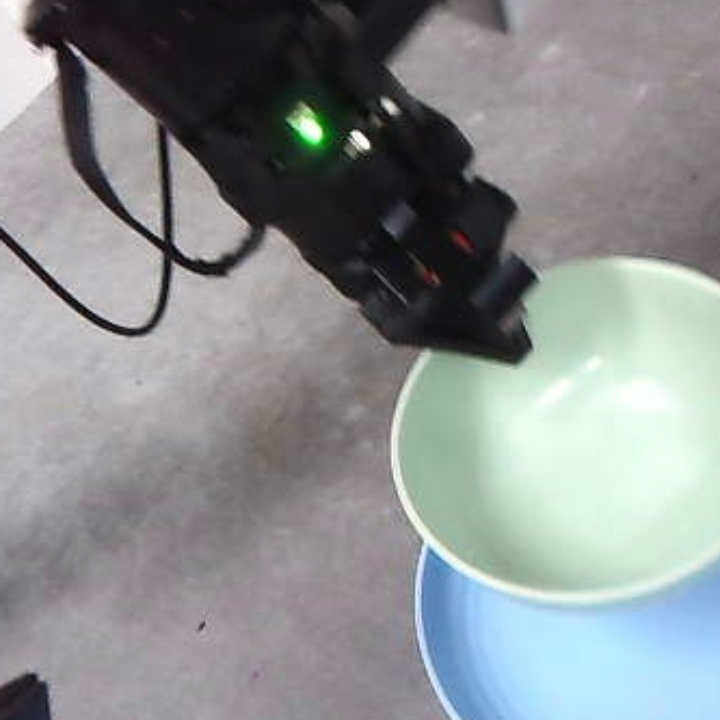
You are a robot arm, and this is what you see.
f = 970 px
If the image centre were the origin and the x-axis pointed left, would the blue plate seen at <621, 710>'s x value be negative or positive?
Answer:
negative
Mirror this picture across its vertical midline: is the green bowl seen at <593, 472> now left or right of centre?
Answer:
left
